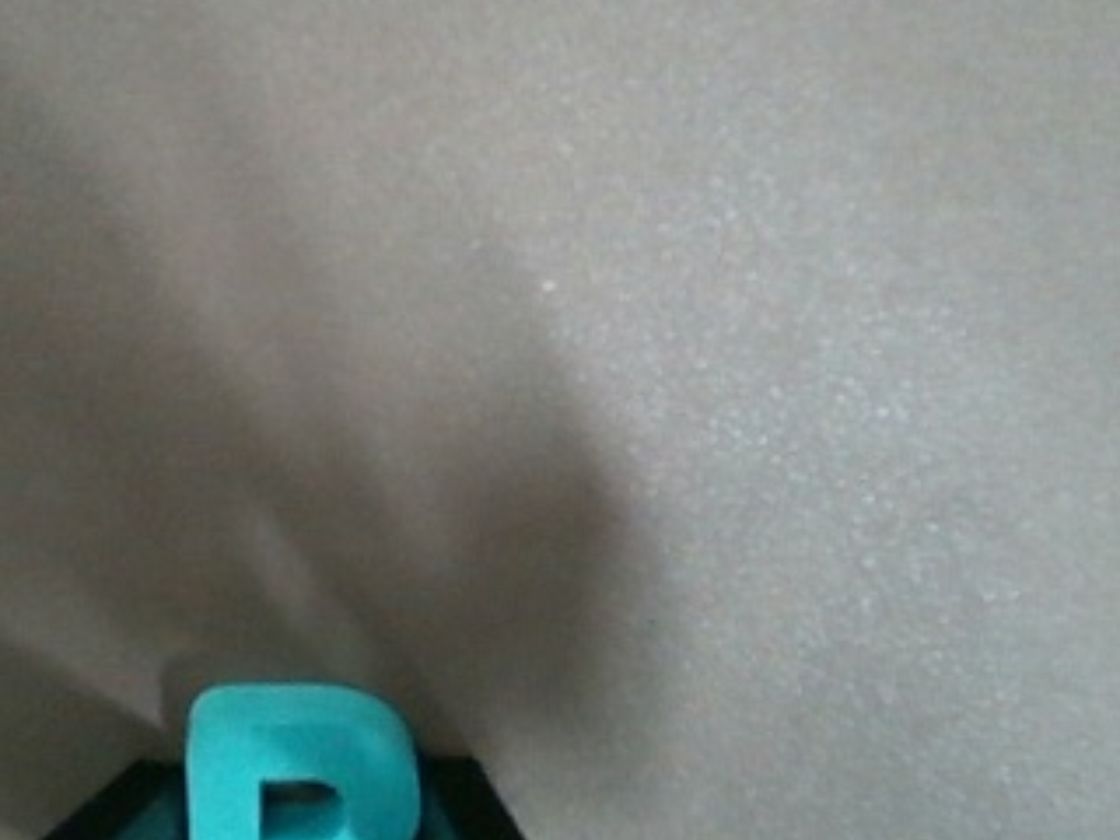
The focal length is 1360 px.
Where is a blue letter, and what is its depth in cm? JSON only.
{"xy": [302, 768], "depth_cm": 14.2}
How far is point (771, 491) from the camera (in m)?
0.143
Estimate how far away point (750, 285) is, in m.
0.137
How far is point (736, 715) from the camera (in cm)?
15.1
